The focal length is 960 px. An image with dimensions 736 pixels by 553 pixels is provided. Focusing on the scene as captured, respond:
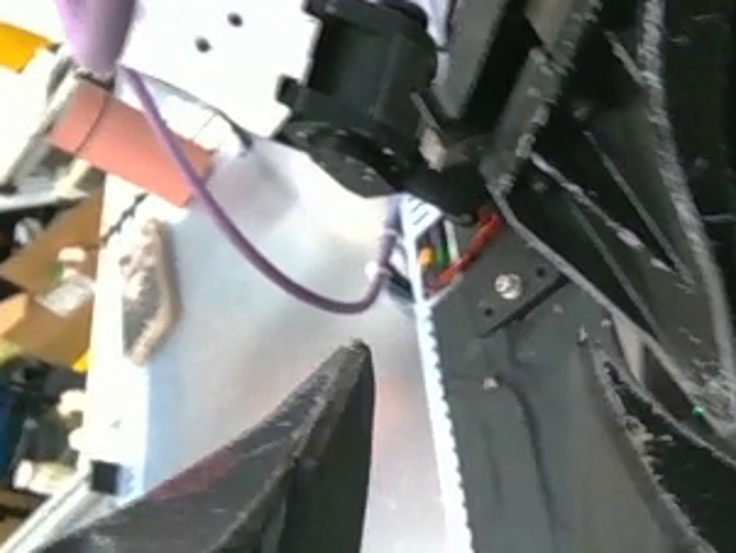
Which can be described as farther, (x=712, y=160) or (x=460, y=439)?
(x=460, y=439)

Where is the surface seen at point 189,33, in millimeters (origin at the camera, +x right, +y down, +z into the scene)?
(-81, -113, 453)

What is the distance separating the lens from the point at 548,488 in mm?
453

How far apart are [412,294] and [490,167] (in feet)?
1.217

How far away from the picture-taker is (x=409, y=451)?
21.60 inches

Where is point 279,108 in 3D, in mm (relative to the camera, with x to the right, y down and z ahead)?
(-41, -81, 468)

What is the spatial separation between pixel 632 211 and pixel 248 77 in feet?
0.963

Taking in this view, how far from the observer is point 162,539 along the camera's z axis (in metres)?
0.087

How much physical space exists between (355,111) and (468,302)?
0.136 metres

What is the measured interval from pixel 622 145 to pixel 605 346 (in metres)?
0.267

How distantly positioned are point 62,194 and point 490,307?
97.82 inches

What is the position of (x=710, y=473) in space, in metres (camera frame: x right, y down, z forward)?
(0.038, 0.022, 0.104)

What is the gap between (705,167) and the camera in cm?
18.2

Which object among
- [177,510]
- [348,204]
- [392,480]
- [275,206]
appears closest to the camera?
[177,510]

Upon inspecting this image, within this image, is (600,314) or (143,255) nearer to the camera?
(600,314)

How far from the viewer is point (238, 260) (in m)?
0.810

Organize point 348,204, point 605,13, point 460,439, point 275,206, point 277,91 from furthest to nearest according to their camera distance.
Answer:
1. point 275,206
2. point 348,204
3. point 460,439
4. point 277,91
5. point 605,13

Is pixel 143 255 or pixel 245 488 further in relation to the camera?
pixel 143 255

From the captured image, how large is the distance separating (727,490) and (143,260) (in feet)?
2.876

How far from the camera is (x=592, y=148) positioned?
8.16 inches

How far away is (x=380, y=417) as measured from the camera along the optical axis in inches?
22.96

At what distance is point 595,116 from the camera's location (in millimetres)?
202

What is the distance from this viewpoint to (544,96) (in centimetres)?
19.6
